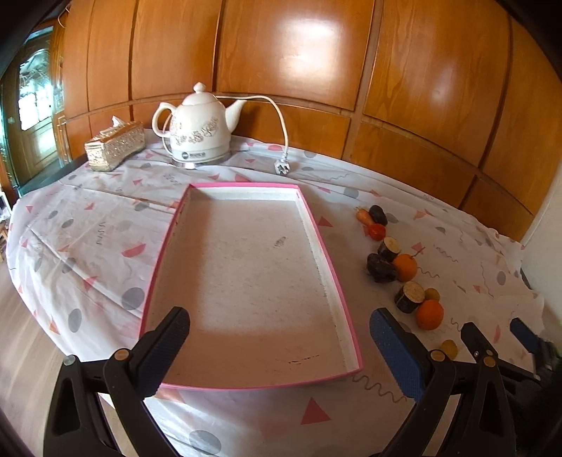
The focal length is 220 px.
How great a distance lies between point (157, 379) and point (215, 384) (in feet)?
0.351

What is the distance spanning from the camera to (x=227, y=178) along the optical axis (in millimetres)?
397

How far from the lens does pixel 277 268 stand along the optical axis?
0.254 metres

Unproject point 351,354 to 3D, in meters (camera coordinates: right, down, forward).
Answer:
(0.064, 0.097, 0.167)

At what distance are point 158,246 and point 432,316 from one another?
0.358 metres

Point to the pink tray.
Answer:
(342,291)

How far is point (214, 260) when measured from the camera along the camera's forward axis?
25.0cm

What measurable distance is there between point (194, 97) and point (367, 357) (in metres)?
0.550

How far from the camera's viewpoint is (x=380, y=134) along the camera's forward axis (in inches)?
17.03

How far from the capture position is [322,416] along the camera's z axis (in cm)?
14.0

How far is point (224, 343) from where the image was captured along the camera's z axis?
0.589 ft

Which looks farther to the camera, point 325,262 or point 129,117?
point 129,117

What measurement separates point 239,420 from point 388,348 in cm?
13.7

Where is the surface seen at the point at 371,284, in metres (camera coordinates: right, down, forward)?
(0.120, 0.051, 0.261)

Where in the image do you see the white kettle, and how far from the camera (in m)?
[200, 130], 0.387 m

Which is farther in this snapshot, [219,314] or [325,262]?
[325,262]

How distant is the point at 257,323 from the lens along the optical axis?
199 millimetres

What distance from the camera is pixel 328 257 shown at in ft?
0.794

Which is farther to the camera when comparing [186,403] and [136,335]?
[136,335]
